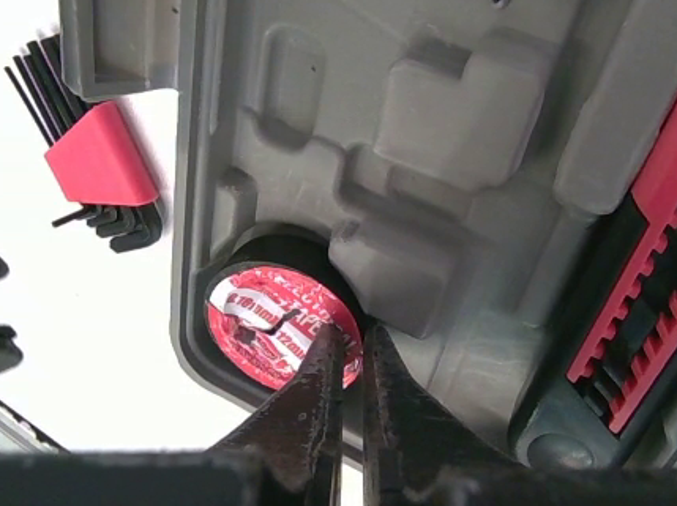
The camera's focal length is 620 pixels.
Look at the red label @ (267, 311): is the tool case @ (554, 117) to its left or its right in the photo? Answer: right
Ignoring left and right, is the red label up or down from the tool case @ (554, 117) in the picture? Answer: down
